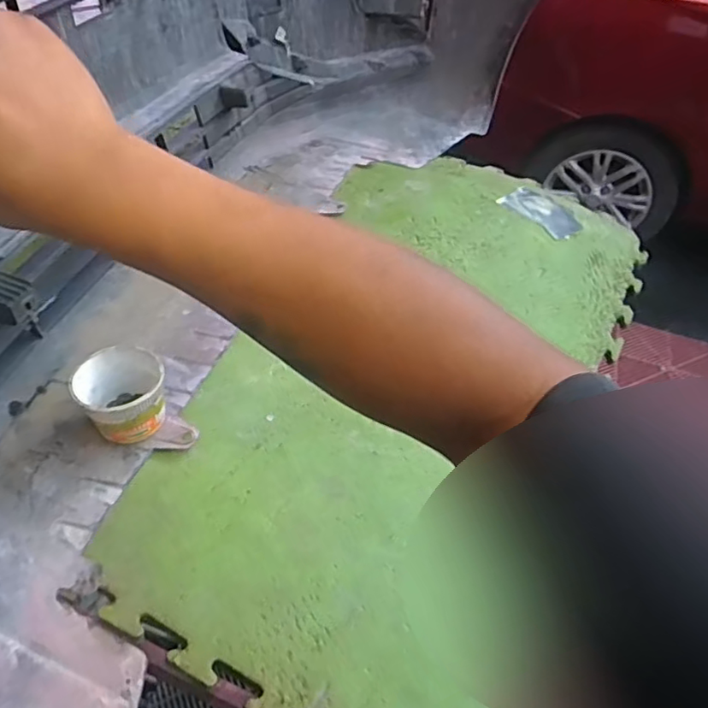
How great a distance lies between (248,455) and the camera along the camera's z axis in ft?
2.253

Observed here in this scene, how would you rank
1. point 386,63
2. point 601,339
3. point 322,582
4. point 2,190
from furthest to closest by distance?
point 386,63, point 601,339, point 322,582, point 2,190

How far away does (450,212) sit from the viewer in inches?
40.43

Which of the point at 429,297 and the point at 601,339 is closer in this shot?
the point at 429,297

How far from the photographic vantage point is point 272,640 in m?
0.544

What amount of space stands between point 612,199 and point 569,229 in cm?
155.3

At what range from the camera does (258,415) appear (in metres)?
0.731

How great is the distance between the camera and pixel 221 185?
11.25 inches

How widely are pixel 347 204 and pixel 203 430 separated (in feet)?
1.587

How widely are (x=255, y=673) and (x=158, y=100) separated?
739 millimetres

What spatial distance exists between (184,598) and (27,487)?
0.217 meters

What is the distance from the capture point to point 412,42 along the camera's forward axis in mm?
1195

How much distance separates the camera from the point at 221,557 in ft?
1.926

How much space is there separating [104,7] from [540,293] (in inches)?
29.25

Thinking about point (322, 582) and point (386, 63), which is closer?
point (322, 582)

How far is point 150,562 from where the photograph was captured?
1.883 ft

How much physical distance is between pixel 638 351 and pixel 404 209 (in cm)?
148.4

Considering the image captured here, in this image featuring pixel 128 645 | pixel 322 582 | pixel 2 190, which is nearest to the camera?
pixel 2 190

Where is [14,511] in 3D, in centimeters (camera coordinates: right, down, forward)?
(-35.4, 16.4, 60.1)

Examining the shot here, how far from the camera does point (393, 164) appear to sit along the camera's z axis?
3.752 feet

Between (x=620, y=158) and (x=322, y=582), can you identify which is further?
(x=620, y=158)

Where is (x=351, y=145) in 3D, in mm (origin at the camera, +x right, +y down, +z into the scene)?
(-6, -421, 1168)

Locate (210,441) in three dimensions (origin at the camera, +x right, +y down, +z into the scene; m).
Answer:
(-0.170, 0.104, 0.686)
